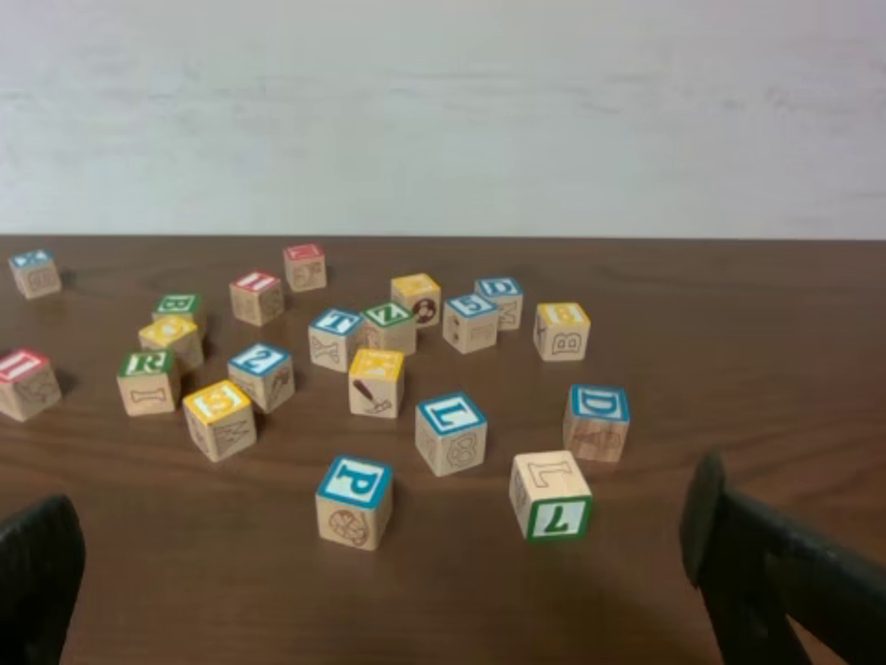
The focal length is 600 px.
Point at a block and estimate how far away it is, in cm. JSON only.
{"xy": [353, 499], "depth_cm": 28.1}
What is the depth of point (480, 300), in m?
0.44
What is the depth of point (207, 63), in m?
0.55
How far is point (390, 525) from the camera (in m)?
0.31
